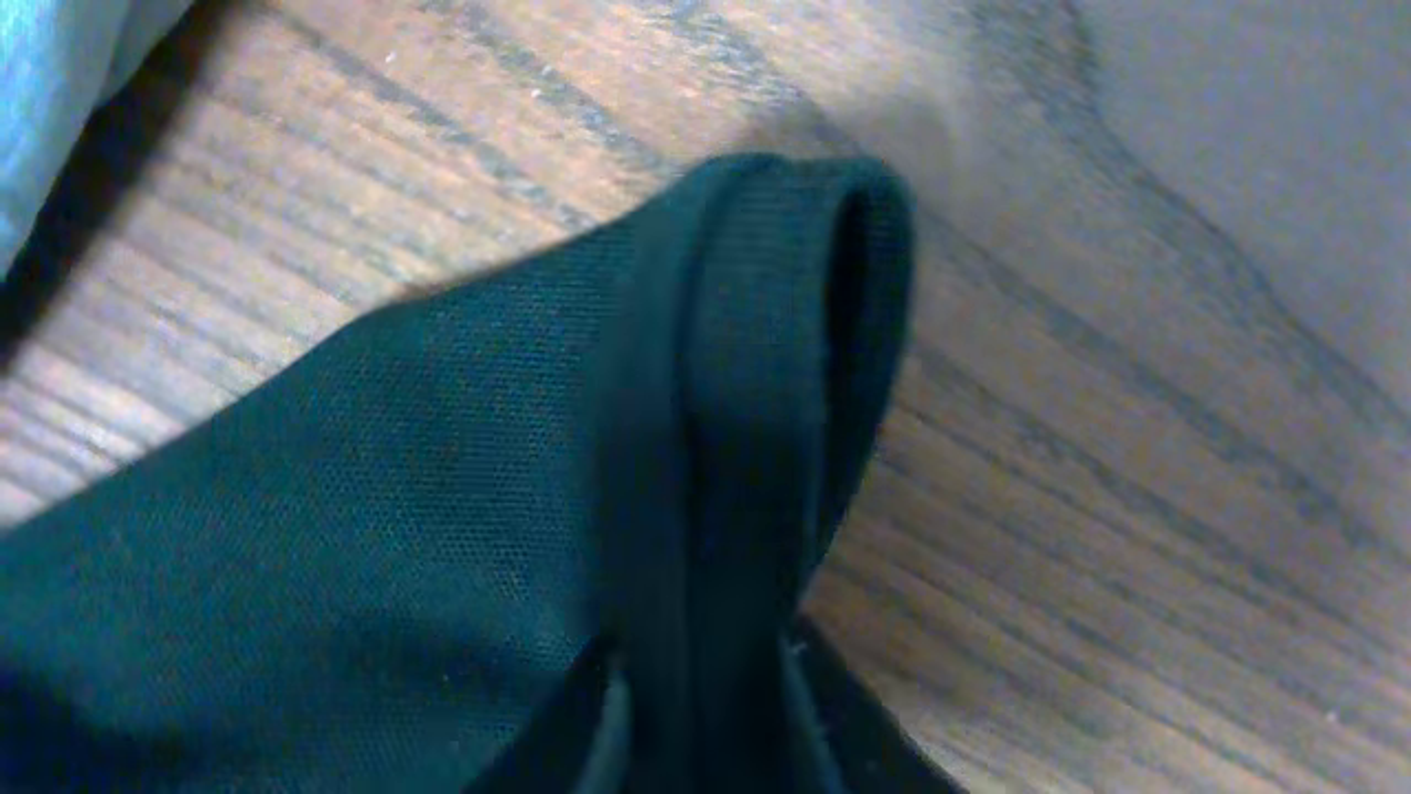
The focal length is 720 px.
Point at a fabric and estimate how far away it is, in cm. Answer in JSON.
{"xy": [444, 486], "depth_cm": 9.5}
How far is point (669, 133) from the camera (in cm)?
9.5
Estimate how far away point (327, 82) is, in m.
0.10
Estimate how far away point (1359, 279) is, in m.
0.09
